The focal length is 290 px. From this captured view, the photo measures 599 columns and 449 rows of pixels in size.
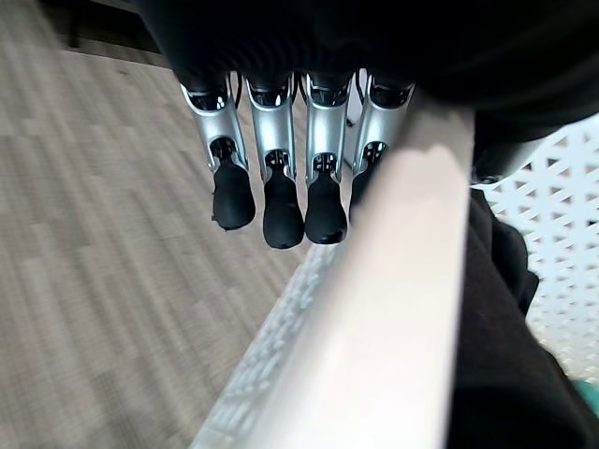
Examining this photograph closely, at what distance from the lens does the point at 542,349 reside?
0.09 meters

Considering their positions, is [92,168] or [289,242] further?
[92,168]

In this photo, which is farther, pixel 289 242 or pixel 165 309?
pixel 165 309

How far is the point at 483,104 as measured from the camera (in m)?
0.06

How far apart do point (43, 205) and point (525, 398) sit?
104.6 cm

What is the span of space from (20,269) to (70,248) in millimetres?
110

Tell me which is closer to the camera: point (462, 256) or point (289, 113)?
point (462, 256)

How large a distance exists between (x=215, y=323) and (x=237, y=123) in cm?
80.2

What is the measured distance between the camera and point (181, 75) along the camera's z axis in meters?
0.07

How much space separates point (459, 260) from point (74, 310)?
85.5 centimetres

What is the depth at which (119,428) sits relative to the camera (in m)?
0.60

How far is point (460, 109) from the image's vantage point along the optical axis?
0.07 m

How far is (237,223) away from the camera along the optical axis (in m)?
0.11

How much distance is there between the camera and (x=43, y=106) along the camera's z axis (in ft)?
3.17

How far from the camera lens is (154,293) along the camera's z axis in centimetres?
79.3

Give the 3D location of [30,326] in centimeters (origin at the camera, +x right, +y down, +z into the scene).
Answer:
(-58.6, 18.3, 61.9)

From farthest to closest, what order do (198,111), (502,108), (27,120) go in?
(27,120) > (198,111) > (502,108)

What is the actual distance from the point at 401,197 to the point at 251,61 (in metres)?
0.04

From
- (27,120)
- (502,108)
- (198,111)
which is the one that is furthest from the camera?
(27,120)

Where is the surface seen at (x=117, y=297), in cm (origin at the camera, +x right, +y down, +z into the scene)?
(-47.6, 14.4, 74.1)

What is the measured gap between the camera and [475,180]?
9.3 centimetres

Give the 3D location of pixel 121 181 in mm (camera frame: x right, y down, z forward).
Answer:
(-596, -191, 948)

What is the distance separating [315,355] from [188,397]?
2.564ft
